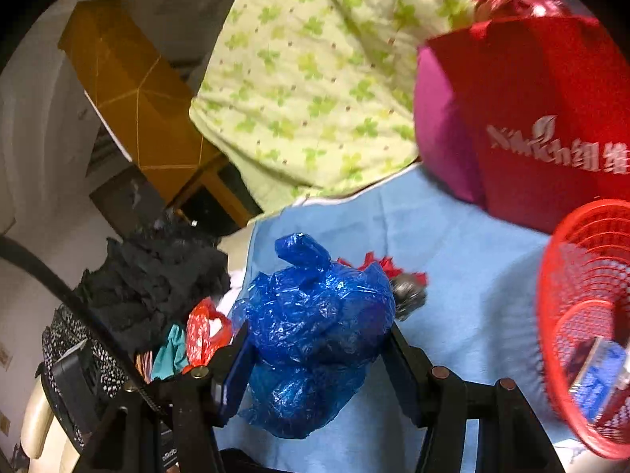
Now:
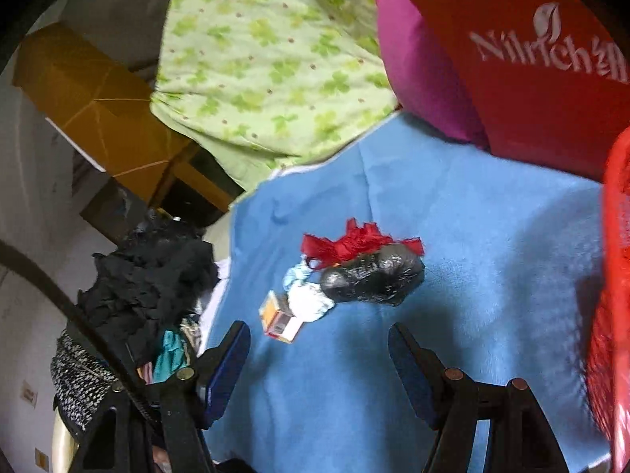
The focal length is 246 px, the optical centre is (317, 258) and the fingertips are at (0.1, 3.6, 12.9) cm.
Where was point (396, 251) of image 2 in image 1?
[408, 279]
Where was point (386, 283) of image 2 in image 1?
[397, 302]
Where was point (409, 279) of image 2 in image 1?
[415, 302]
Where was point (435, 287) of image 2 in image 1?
[432, 310]
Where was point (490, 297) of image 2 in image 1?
[473, 320]
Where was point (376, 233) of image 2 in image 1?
[390, 266]
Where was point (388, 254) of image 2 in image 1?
[402, 280]
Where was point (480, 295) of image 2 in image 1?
[466, 318]
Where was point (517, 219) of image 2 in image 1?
[503, 266]
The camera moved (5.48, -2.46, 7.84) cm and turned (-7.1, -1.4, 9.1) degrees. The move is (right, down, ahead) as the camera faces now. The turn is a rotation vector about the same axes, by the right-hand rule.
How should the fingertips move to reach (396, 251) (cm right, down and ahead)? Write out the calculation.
Same point in image 1: (408, 279)
Lens distortion: too large to triangulate
Depth by eye ≈ 25.3 cm
Right of the camera ≈ 8.4 cm
Down from the camera ≈ -0.7 cm
Offset = (right, down, depth) − fingertips = (8.4, -0.7, 25.3) − (0.1, 3.6, 12.9) = (8.3, -4.3, 12.4) cm
Between the fingers? no
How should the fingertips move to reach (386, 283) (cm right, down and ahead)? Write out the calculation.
Same point in image 1: (397, 302)
Lens distortion: small
Without the rotation = (397, 302) rotated by (7.1, 1.4, -9.1) degrees = (406, 258)
Shift in y = 258 − 283 = -25 px
Pixels from centre = 258 − 258 = 0 px
Depth = (focal length × move down − pixels from centre × move ahead) / shift = (246 × (-2.46) − 0 × 7.84) / (-25) = (-605.16 − 0) / (-25) = -605.16 / (-25) = 24.2 cm
Right of the camera ≈ 7.0 cm
Down from the camera ≈ 2.5 cm
Offset = (right, down, depth) − fingertips = (7.0, 2.5, 24.2) − (0.1, 3.6, 12.9) = (6.9, -1.1, 11.3) cm
Between the fingers? no
